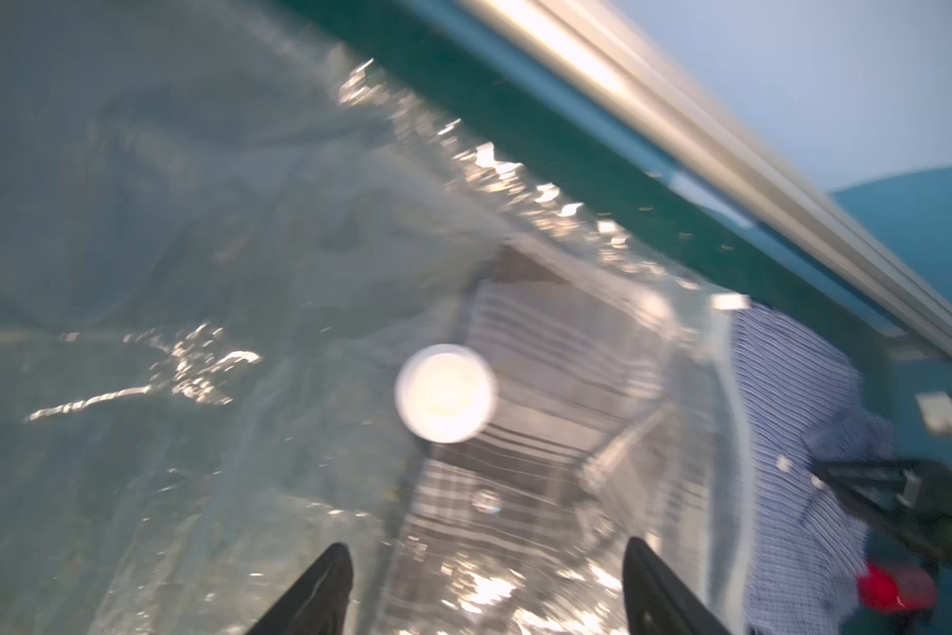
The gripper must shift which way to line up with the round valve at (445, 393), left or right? Should be left.
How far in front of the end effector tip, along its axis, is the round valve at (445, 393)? That'd be 11.6 centimetres.
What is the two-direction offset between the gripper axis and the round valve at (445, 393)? It's 2.7 centimetres left and 4.9 centimetres down.
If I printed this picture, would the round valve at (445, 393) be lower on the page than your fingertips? No.
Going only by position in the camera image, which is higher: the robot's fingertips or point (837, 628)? The robot's fingertips are higher in the camera image.
